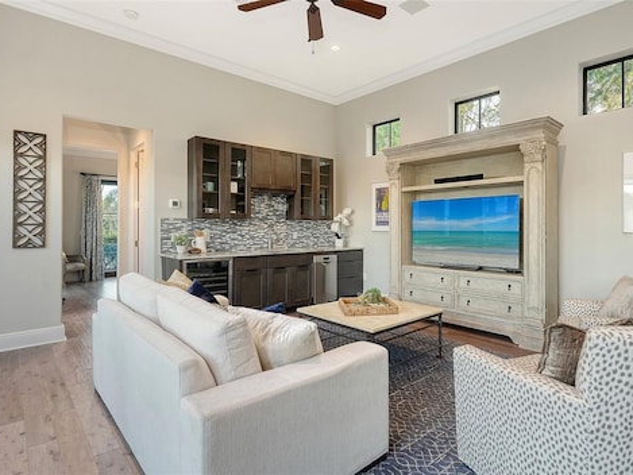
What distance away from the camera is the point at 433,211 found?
187 inches

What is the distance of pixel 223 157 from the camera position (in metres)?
5.20

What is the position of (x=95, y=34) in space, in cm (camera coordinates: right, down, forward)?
(-241, -224, 447)

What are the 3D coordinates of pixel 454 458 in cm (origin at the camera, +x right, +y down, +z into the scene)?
(74, 117, 196)

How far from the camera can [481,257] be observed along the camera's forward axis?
13.9ft

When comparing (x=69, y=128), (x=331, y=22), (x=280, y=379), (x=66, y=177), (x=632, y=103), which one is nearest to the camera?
(x=280, y=379)

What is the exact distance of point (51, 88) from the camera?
4.24 m

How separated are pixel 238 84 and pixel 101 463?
4845mm

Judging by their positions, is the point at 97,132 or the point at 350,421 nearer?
the point at 350,421

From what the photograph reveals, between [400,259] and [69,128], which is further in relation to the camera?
[69,128]

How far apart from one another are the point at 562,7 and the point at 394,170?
97.3 inches

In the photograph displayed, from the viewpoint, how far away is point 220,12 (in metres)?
4.09

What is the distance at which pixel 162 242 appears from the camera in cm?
503

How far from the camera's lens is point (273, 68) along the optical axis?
547cm

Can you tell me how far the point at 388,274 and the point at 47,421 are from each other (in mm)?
4310

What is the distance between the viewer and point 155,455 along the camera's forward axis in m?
1.76

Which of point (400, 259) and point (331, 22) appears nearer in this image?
point (331, 22)

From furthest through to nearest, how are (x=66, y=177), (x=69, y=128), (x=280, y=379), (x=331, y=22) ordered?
1. (x=66, y=177)
2. (x=69, y=128)
3. (x=331, y=22)
4. (x=280, y=379)

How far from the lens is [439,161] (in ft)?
16.0

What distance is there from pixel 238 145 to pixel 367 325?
336 cm

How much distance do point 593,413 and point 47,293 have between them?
479 centimetres

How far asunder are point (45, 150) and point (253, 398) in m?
4.02

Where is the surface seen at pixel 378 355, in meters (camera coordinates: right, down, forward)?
(0.32, 0.59, 1.90)
